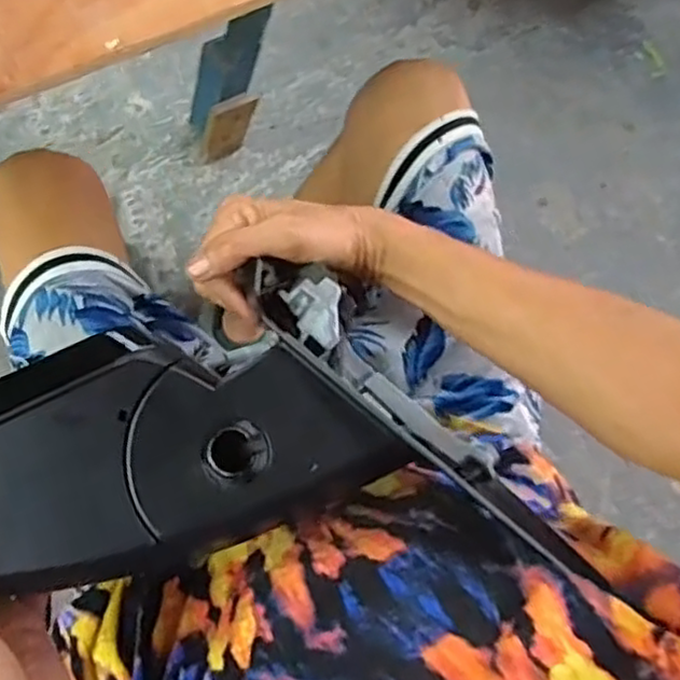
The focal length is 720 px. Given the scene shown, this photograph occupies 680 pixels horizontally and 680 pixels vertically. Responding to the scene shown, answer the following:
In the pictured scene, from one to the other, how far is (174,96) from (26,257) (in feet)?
2.29

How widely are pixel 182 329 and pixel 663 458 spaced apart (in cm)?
33.2

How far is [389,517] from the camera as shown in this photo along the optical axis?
39.7 centimetres

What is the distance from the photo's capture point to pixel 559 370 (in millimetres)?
418

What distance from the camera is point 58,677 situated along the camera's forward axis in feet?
1.20

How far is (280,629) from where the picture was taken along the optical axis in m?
0.35

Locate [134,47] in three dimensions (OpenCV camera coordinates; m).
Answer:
(-0.113, -0.160, 0.363)

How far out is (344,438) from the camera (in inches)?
14.25

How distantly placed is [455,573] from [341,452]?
0.07m

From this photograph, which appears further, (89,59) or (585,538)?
(585,538)

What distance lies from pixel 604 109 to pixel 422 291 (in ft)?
3.90

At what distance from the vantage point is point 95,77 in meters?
1.09

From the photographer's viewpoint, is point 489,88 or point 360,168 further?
point 489,88

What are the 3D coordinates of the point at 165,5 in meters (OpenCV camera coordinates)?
(-0.098, -0.187, 0.371)

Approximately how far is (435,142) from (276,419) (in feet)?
0.98

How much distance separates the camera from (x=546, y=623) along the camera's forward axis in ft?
1.04

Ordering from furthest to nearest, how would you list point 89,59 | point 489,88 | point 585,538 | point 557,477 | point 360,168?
point 489,88, point 360,168, point 557,477, point 585,538, point 89,59

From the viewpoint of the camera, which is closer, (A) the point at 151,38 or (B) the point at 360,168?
(A) the point at 151,38

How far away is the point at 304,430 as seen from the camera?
1.181 ft

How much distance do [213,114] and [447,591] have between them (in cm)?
85.1

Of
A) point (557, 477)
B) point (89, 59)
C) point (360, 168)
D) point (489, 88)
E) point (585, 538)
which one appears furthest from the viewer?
point (489, 88)

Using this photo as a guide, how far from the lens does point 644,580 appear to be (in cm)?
35.7

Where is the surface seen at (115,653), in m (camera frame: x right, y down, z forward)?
(-0.135, 0.183, 0.438)
